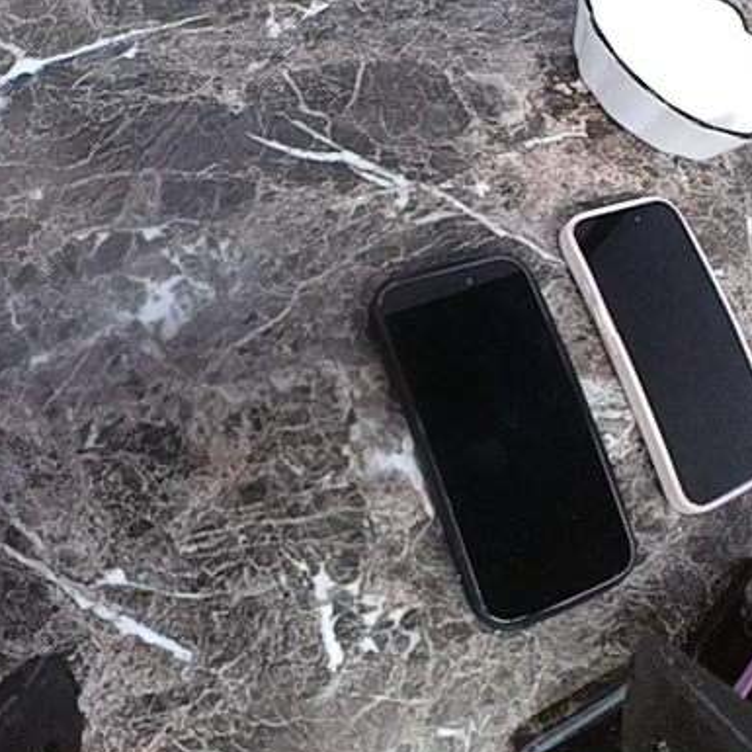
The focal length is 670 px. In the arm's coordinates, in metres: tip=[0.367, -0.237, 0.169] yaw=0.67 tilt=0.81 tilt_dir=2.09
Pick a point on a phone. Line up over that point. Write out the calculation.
Phone: pixel (481, 374)
Spot straight below the gripper: (288, 639)
Offset right in the picture ≈ 0.076 m
Offset up in the picture ≈ 0.103 m
Picture right, in the arm's axes = (cos(yaw), sin(yaw)) = (cos(0.67), sin(0.67)) = (0.784, 0.621)
Picture up, in the arm's axes = (-sin(yaw), cos(yaw)) = (-0.621, 0.784)
Move = offset right * picture right + offset up * picture up = 0.076 * (0.784, 0.621) + 0.103 * (-0.621, 0.784) = (-0.004, 0.128) m
Target = tip + move = (0.367, -0.237) + (-0.004, 0.128) = (0.363, -0.109) m
Length of the move = sqrt((-0.004)^2 + 0.128^2) = 0.128 m
Lined up already (within 0.02 m)? 0.128 >= 0.02, so no
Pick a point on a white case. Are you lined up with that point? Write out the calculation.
White case: pixel (637, 399)
Spot straight below the gripper: (288, 639)
Offset right in the picture ≈ 0.152 m
Offset up in the picture ≈ 0.094 m
Picture right, in the arm's axes = (cos(yaw), sin(yaw)) = (cos(0.67), sin(0.67)) = (0.784, 0.621)
Picture up, in the arm's axes = (-sin(yaw), cos(yaw)) = (-0.621, 0.784)
Move = offset right * picture right + offset up * picture up = 0.152 * (0.784, 0.621) + 0.094 * (-0.621, 0.784) = (0.061, 0.168) m
Target = tip + move = (0.367, -0.237) + (0.061, 0.168) = (0.428, -0.069) m
Length of the move = sqrt(0.061^2 + 0.168^2) = 0.179 m
Lined up (within 0.02 m)? 0.179 >= 0.02, so no
